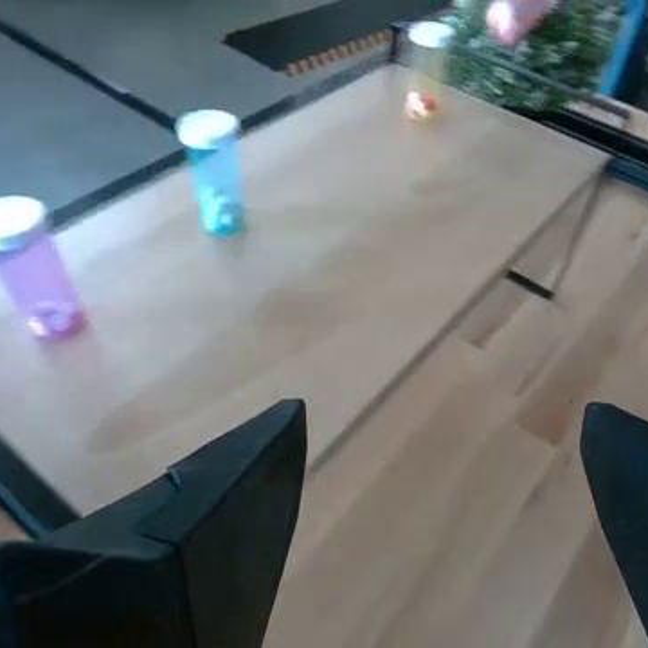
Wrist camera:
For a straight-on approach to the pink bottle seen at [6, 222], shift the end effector 0.16 meters left and 0.02 meters up.
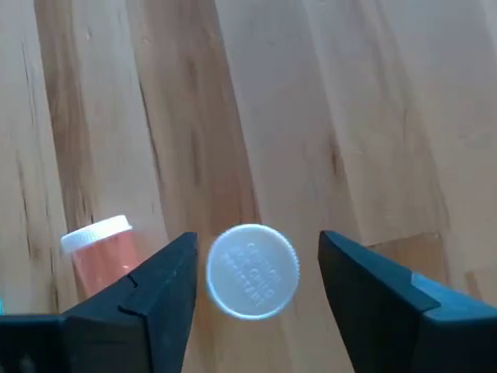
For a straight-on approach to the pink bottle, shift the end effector 0.07 meters left and 0.02 meters down.
